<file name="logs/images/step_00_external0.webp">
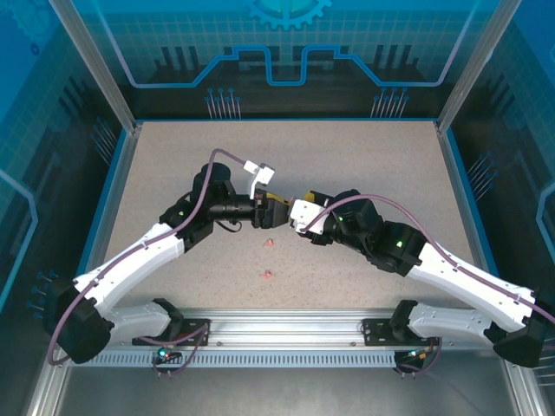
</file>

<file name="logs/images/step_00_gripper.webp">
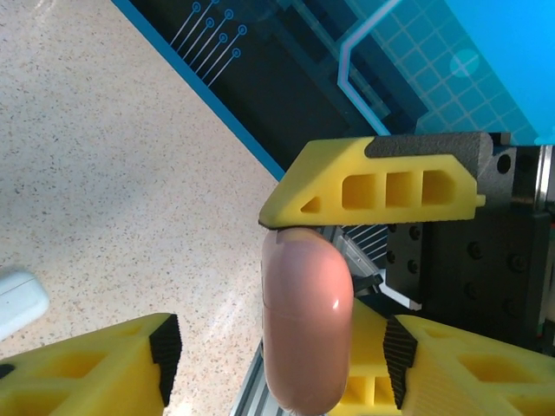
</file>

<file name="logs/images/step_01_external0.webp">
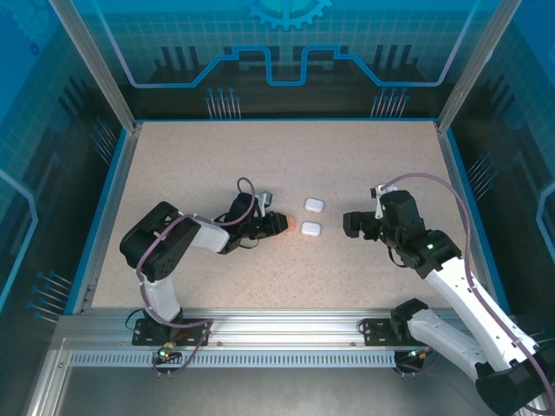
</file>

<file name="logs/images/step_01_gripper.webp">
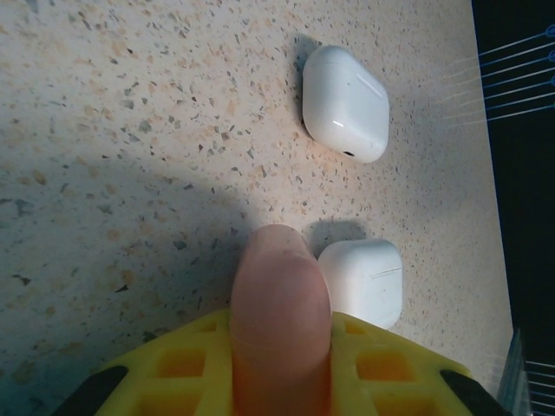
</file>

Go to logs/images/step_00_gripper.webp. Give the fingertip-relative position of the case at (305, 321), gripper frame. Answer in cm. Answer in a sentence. It's 0.5 cm to the right, 1.9 cm up and 1.5 cm back.
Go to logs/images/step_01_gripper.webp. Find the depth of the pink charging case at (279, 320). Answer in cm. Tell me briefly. 6.4 cm.
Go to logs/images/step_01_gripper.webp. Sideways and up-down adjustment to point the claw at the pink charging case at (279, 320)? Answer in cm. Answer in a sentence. The move is 0.0 cm to the left and 2.4 cm up.
